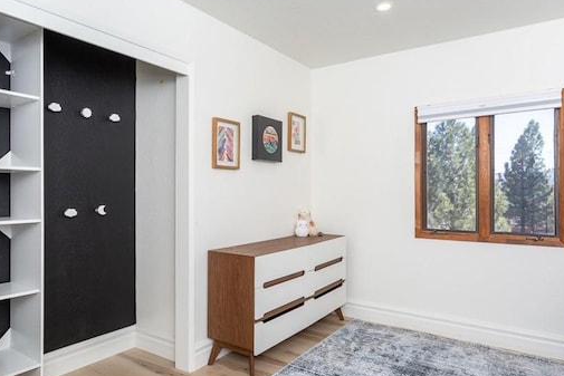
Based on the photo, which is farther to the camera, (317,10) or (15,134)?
(317,10)

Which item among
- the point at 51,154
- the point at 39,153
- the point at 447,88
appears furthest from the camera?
the point at 447,88

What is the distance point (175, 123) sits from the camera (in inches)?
112

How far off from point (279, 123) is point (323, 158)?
2.53ft

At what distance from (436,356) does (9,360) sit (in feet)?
9.05

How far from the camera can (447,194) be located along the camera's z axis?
3565mm

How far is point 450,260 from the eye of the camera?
3.50m

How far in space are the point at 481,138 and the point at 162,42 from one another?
8.41 ft

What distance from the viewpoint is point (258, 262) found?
264 cm

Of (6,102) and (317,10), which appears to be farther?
(317,10)

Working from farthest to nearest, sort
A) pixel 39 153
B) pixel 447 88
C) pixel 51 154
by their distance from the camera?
pixel 447 88 > pixel 51 154 > pixel 39 153

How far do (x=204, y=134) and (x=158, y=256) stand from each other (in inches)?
39.5

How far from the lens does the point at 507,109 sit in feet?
10.7

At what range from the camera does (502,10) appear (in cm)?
291

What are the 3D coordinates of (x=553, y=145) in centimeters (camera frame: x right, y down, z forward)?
(201, -31, 316)

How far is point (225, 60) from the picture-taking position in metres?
3.05

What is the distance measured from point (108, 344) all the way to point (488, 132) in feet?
11.0

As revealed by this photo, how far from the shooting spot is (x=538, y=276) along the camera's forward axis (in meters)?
3.17

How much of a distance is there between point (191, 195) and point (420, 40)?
7.56ft

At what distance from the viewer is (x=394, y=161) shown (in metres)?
3.74

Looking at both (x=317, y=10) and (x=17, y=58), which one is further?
(x=317, y=10)

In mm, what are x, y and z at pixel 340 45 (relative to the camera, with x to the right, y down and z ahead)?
(490, -1222, 3522)

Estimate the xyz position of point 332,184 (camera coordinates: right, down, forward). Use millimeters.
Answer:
(493, -33, 4077)
